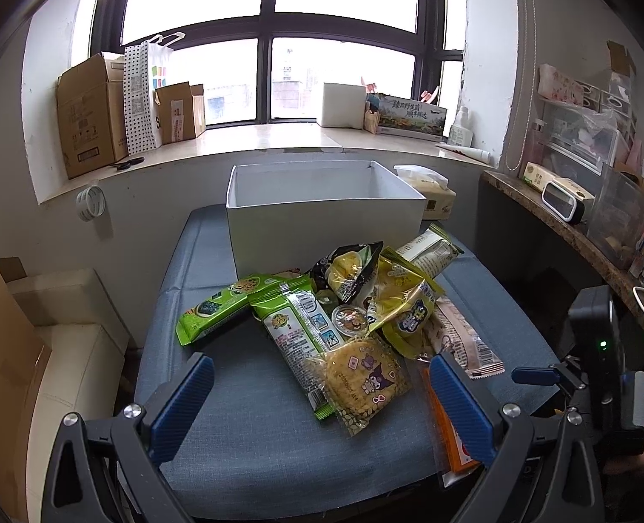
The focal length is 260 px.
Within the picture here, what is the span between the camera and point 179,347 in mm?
272

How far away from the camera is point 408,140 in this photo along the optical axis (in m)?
0.812

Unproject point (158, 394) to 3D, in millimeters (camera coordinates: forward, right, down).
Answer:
(72, -60, 47)

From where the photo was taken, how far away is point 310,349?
25.3cm

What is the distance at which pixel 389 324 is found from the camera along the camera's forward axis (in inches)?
10.53

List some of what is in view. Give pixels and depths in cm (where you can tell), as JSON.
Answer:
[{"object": "open-topped white box", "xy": [324, 223], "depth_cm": 34.9}, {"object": "blue woven-cloth table", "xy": [226, 444], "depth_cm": 18.9}, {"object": "round yellow cake", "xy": [363, 380], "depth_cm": 23.0}, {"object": "snacks", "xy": [350, 320], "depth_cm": 28.7}, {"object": "window sill", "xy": [260, 137]}]

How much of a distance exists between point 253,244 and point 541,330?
4.384 ft

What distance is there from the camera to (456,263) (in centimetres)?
44.3

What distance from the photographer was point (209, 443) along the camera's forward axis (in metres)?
0.186

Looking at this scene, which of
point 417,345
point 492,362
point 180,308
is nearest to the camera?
point 492,362

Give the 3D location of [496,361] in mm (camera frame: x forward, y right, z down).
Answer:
(214, 183, 101)

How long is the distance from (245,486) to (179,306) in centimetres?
25.3

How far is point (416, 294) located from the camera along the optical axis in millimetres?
256

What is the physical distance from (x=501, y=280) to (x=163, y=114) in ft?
5.161

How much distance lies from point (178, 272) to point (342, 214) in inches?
10.98

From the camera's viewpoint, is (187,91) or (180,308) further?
(187,91)

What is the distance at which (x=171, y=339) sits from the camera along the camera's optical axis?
0.279 m

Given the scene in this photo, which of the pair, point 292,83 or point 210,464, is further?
point 292,83
